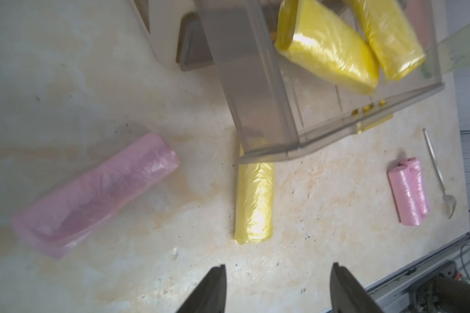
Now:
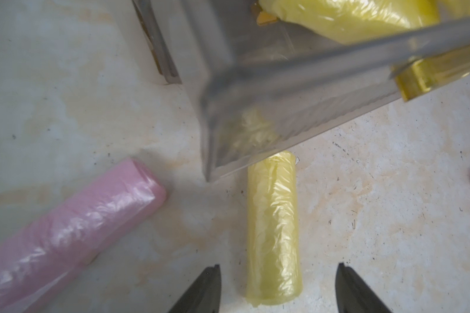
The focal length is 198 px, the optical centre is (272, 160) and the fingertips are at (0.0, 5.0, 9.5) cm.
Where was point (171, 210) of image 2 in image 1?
[179, 175]
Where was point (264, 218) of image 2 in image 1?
[252, 186]
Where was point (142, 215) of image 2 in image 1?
[164, 178]
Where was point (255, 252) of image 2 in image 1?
[244, 210]
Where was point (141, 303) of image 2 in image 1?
[157, 241]
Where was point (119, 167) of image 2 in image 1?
[147, 139]
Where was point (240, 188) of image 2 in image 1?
[232, 163]
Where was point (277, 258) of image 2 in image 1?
[259, 214]
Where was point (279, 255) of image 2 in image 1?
[260, 212]
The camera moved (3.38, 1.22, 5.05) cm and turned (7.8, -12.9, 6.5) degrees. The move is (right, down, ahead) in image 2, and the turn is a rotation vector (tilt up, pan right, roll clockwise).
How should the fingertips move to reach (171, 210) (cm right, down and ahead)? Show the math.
In image 1: (179, 175)
Lens distortion: small
Corrected for the turn = (179, 175) rotated by (-7.8, 12.9, -6.5) degrees = (231, 208)
Disparity in x = 231 - 171 = 60 px
Pixels from centre = 231 - 272 = -41 px
Depth = (focal length · move right - pixels from centre · move ahead) / disparity = (198 · 3.38 - (-41) · 5.05) / 60 = (669.24 - (-207.05)) / 60 = 876.29 / 60 = 14.6 cm
Right of the camera ≈ -7.5 cm
Down from the camera ≈ 3.5 cm
Offset = (right, down, depth) - fingertips = (-7.5, 3.5, 14.6) - (0.0, 5.0, 9.5) = (-7.5, -1.5, 5.1) cm
Between the fingers? no
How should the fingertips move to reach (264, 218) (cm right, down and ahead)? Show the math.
In image 1: (252, 186)
Lens distortion: small
Corrected for the turn = (252, 186) rotated by (-7.8, 12.9, -6.5) degrees = (302, 214)
Disparity in x = 302 - 264 = 38 px
Pixels from centre = 302 - 272 = 30 px
Depth = (focal length · move right - pixels from centre · move ahead) / disparity = (198 · 3.38 - 30 · 5.05) / 38 = (669.24 - 151.5) / 38 = 517.74 / 38 = 13.6 cm
Right of the camera ≈ -0.6 cm
Down from the camera ≈ 3.7 cm
Offset = (right, down, depth) - fingertips = (-0.6, 3.7, 13.6) - (0.0, 5.0, 9.5) = (-0.6, -1.3, 4.1) cm
Between the fingers? no
